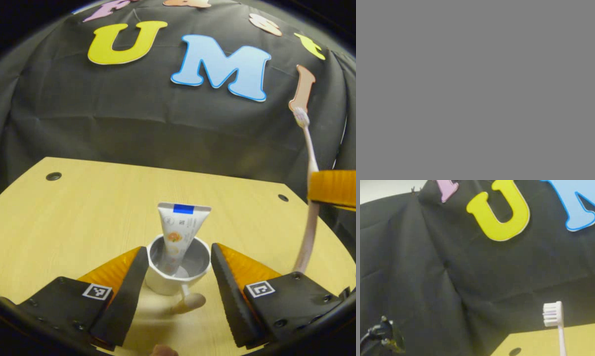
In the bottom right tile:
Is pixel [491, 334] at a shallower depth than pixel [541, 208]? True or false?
False.
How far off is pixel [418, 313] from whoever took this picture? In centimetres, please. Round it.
About 95 cm.
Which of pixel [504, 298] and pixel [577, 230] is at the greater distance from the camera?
Pixel [504, 298].
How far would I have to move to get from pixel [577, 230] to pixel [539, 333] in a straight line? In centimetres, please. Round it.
About 48 cm.
